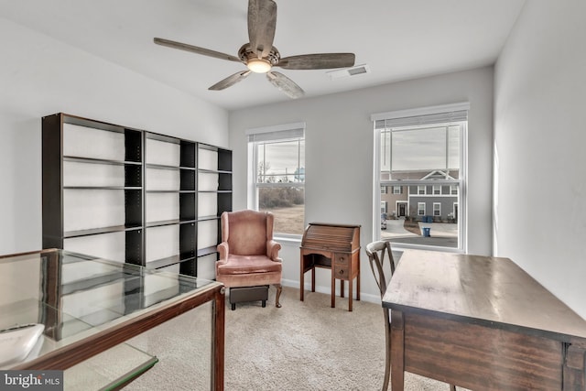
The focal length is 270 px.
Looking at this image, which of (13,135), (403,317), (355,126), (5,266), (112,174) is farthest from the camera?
(355,126)

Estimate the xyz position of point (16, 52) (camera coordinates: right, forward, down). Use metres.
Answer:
(-2.17, 2.14, -1.12)

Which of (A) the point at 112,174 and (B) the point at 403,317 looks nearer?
(B) the point at 403,317

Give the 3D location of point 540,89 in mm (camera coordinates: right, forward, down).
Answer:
(1416, 1559, -607)

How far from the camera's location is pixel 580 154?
1161 mm

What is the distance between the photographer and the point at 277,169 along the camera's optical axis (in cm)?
412

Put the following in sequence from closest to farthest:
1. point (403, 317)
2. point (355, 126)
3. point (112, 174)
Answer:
point (403, 317) < point (112, 174) < point (355, 126)

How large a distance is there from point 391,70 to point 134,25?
2426mm

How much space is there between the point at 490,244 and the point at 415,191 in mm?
906

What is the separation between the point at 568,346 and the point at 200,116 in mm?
4024

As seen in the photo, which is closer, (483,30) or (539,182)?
(539,182)

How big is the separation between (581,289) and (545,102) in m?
1.00

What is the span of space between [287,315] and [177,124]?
2698mm

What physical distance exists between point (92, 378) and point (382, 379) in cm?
175

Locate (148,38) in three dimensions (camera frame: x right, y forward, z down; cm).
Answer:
(-123, 233, -134)

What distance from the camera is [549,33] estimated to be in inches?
57.4

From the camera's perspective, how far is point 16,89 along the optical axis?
7.07 feet

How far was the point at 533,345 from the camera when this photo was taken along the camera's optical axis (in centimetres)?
101

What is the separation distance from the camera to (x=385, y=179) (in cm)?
339

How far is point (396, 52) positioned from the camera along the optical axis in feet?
8.32

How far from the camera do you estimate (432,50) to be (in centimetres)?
250

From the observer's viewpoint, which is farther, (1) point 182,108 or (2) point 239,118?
(2) point 239,118

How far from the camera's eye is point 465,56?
2.59m
